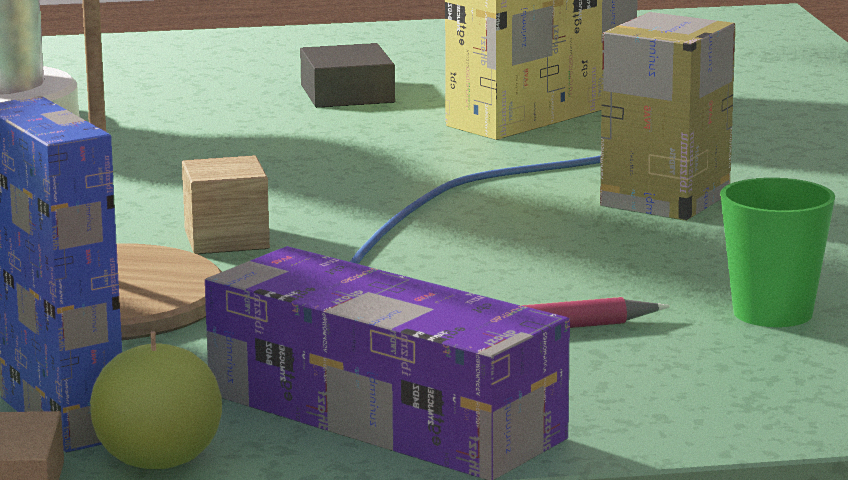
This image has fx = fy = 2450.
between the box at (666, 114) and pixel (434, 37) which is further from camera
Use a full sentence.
Between pixel (434, 37) and the box at (666, 114), the one that lies farther from the camera is pixel (434, 37).

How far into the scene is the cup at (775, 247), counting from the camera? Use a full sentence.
The cup at (775, 247) is at a depth of 1.48 m.

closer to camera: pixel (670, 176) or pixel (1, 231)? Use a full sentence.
Depth-wise, of pixel (670, 176) and pixel (1, 231), the nearer is pixel (1, 231).

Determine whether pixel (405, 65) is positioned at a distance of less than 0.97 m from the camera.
Nope

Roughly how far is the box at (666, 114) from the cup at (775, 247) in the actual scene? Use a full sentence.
The distance of the box at (666, 114) from the cup at (775, 247) is about 0.23 m.

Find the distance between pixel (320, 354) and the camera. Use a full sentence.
Pixel (320, 354) has a depth from the camera of 1.34 m.

